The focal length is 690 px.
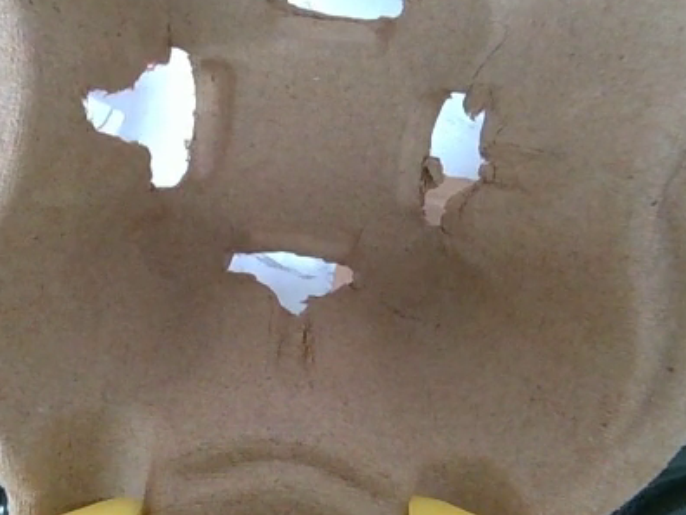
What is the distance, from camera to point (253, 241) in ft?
0.375

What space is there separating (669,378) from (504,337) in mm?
22

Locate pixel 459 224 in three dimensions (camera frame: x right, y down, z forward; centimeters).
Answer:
(1.8, -0.5, 10.7)

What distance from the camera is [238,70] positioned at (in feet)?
0.347

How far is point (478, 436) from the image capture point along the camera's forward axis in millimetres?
96

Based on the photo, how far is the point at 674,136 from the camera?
0.273 feet

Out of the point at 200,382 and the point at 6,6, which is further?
the point at 200,382

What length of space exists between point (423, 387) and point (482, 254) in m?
0.022

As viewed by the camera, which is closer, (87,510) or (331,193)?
(87,510)

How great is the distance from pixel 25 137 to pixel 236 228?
4.2 cm

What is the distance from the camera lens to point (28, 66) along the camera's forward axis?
75 millimetres

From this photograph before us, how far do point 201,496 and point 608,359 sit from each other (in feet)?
0.180

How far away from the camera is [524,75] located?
0.314 feet

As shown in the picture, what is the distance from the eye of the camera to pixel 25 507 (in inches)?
3.30

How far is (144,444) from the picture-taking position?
88 millimetres

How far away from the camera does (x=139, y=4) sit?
3.68 inches

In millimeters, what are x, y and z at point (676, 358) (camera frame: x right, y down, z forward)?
(41, 12, 89)

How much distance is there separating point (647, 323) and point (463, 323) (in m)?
0.027

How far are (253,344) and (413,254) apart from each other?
30mm

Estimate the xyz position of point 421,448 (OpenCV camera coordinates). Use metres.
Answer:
(0.011, 0.026, 0.095)

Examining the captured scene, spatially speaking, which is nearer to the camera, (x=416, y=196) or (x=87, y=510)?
(x=87, y=510)
